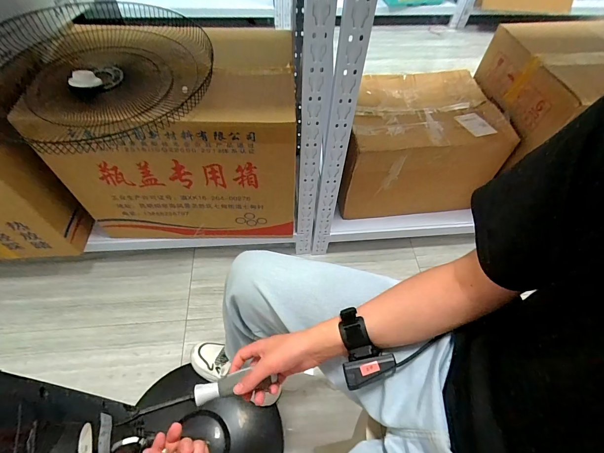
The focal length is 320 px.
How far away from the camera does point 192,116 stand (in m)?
0.666

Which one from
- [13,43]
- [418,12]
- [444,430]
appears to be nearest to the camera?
[444,430]

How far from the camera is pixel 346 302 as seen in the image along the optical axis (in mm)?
480

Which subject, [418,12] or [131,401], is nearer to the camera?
[131,401]

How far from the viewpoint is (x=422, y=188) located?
3.259 feet

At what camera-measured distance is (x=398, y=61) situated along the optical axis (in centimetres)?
197.8

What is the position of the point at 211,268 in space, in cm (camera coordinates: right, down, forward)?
(-31.8, 14.6, 112.8)

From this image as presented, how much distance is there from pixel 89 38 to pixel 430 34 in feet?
6.420

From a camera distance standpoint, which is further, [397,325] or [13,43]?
[13,43]

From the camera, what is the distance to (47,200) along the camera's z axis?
0.832 m

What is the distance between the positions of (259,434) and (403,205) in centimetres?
78.5

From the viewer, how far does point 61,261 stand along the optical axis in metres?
1.147

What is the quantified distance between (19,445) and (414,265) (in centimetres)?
108.4

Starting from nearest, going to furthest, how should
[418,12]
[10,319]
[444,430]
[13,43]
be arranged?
[444,430], [13,43], [10,319], [418,12]

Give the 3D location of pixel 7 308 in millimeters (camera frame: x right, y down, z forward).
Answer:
(-970, 269, 1056)

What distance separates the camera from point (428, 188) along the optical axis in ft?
3.264

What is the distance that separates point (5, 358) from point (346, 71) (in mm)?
1221

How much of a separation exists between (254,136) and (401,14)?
1.814 metres

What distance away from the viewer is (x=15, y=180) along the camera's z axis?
753 mm

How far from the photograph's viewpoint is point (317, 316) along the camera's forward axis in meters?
0.482

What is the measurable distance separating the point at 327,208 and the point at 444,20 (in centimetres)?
184.2

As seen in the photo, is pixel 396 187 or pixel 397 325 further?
pixel 396 187

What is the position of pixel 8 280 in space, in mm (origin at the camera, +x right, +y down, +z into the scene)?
(-1024, 187, 1122)
